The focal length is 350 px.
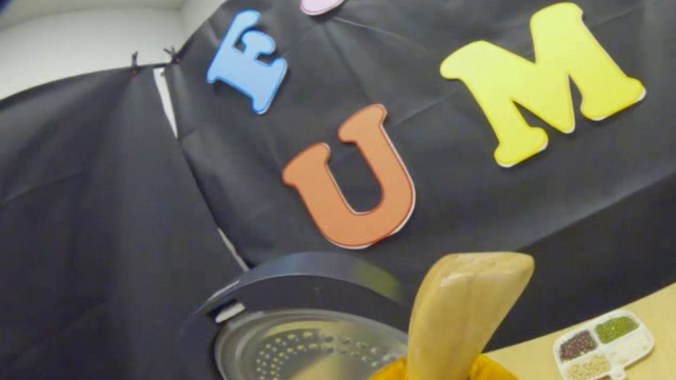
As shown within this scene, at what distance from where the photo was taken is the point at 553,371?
387mm

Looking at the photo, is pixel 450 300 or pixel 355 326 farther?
pixel 355 326

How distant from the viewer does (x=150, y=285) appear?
681mm

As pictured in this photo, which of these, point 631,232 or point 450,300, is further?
point 631,232

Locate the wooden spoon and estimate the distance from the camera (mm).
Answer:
[461, 316], 79 mm

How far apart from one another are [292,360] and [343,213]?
540 millimetres

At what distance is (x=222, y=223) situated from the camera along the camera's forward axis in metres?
0.840

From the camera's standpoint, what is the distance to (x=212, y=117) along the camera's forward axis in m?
0.880

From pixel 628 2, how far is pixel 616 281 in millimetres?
662

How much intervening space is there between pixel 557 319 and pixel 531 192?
301 millimetres

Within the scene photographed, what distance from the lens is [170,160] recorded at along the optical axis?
2.816 feet

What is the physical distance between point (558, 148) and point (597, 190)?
0.114 m

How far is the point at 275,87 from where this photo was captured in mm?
790

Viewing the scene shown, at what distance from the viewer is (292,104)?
77.2cm

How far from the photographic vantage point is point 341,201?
0.718m

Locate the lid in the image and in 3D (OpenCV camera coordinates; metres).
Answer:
(304, 357), at (-0.026, 0.111, 0.180)

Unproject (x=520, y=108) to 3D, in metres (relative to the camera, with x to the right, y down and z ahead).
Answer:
(0.327, -0.180, 0.543)

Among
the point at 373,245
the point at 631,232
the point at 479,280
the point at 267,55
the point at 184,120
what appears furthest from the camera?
the point at 184,120

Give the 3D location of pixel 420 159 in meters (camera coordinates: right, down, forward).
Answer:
(0.158, -0.068, 0.639)
